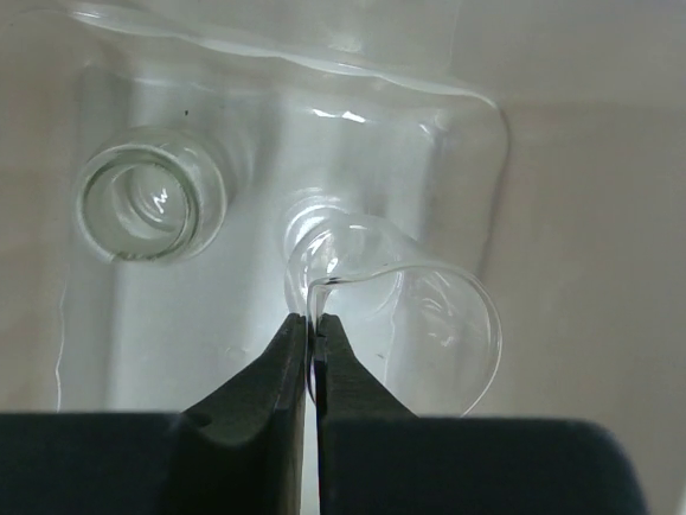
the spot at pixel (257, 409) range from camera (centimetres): 7.7
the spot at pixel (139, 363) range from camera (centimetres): 22.7
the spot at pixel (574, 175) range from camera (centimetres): 15.4
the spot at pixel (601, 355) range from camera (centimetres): 13.9
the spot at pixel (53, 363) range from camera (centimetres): 21.2
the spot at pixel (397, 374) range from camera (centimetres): 23.8
